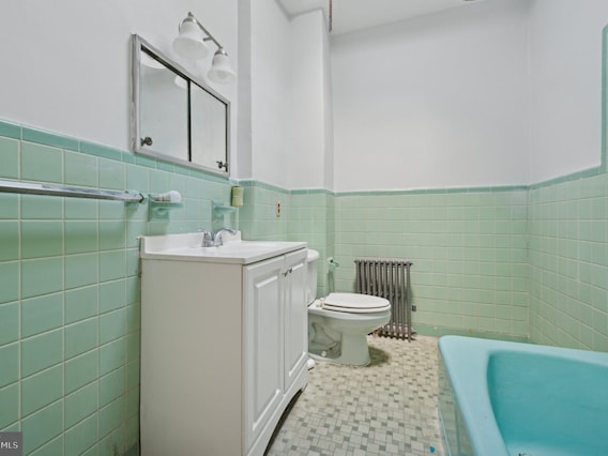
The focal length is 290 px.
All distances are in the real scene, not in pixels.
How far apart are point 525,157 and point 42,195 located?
9.86ft

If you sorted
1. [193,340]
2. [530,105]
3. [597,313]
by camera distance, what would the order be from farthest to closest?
[530,105], [597,313], [193,340]

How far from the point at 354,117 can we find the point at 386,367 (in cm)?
216

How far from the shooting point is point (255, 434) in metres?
1.08

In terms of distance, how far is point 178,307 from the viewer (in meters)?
1.08

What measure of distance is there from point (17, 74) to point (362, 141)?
2.42m

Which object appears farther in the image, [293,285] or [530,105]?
[530,105]

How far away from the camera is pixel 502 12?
239 cm

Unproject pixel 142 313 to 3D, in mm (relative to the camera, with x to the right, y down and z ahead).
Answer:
(-659, 347, 1133)

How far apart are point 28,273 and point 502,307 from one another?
2934 millimetres

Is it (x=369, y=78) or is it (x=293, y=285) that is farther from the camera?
(x=369, y=78)

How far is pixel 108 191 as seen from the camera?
0.94m

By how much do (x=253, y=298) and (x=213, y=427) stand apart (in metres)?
0.49

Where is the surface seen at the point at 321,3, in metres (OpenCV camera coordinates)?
(0.14, -1.90, 2.43)

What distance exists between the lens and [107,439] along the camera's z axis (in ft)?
3.32

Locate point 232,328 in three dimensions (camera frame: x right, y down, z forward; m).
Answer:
(-0.26, 0.36, 1.01)

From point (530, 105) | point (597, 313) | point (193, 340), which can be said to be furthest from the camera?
point (530, 105)

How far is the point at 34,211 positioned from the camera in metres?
0.80

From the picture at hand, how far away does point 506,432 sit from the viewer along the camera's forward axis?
118 centimetres

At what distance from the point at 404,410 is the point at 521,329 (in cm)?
148

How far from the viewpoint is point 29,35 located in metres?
0.78

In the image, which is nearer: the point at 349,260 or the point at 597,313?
the point at 597,313

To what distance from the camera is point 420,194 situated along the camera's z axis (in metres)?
2.59
